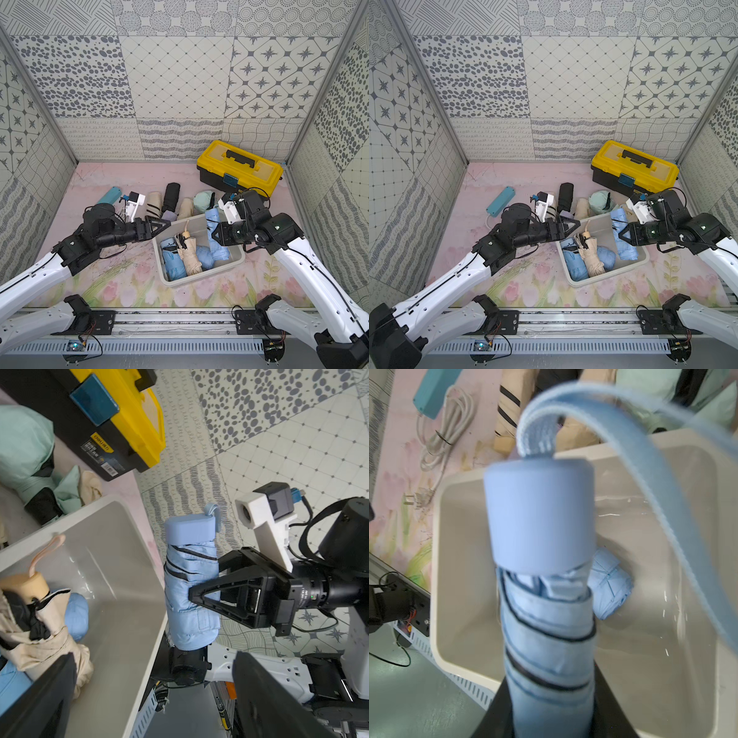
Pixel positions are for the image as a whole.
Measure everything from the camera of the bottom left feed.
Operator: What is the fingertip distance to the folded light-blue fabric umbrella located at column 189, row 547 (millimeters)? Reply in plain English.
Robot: From the fingertips, the distance to the folded light-blue fabric umbrella located at column 189, row 547 comes to 147 millimeters.
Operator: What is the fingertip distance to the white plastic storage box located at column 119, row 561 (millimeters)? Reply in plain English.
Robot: From the fingertips, the distance to the white plastic storage box located at column 119, row 561 comes to 283 millimeters.
